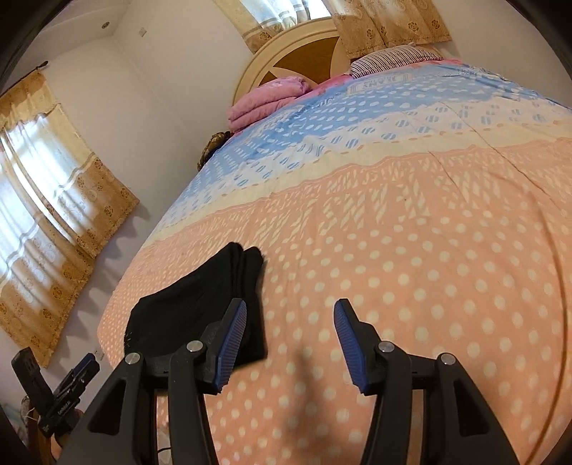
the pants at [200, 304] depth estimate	8.9 in.
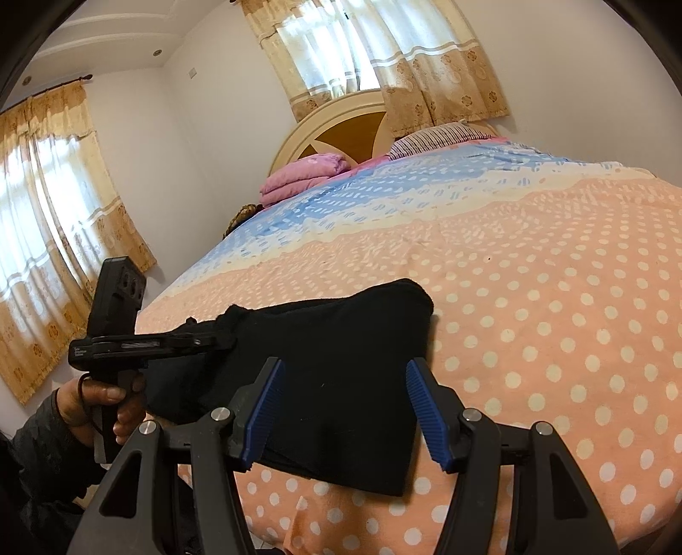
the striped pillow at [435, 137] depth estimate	50.4 in.
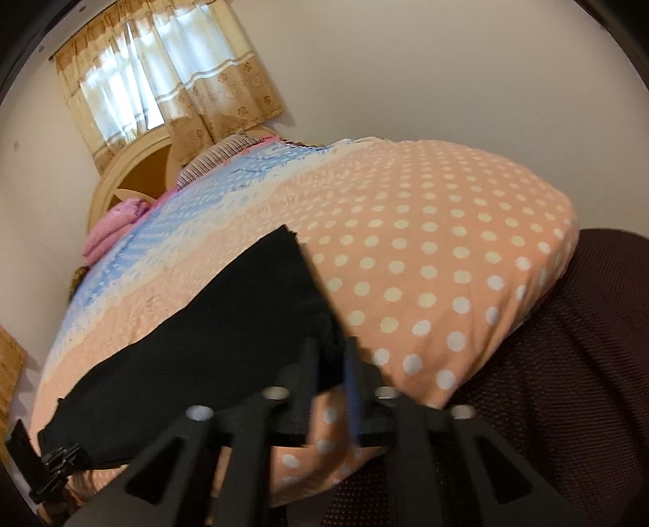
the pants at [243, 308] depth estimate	6.8 in.
